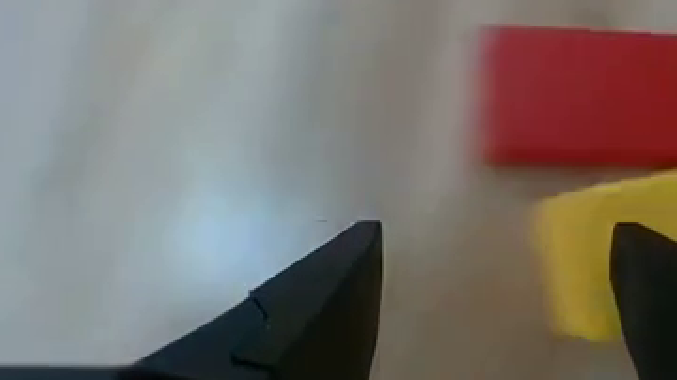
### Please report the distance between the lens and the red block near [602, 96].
Maybe 5.1 inches.

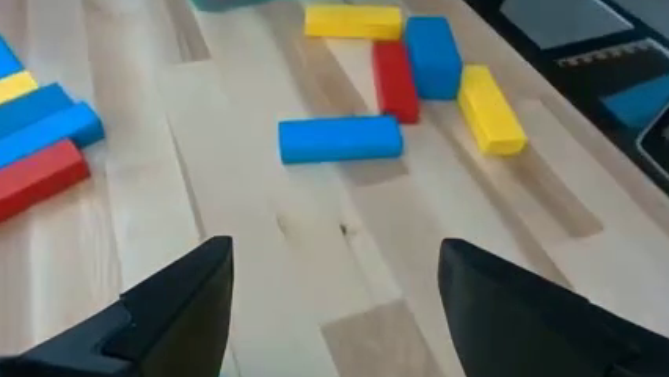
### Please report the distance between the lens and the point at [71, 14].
Maybe 15.7 inches.

